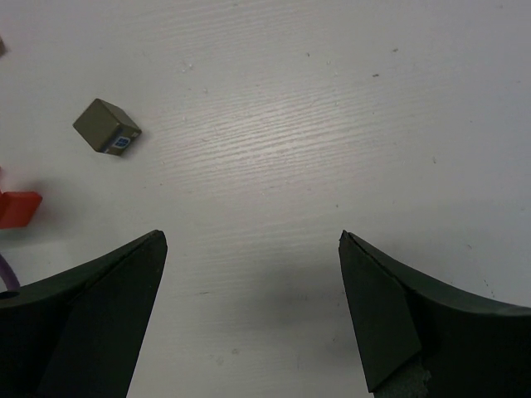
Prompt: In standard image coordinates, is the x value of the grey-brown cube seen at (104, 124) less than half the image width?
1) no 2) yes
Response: 2)

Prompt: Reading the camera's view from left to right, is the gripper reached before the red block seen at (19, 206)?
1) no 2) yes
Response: 1)

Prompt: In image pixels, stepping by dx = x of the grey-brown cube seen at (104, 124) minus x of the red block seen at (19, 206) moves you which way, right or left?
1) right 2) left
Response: 1)

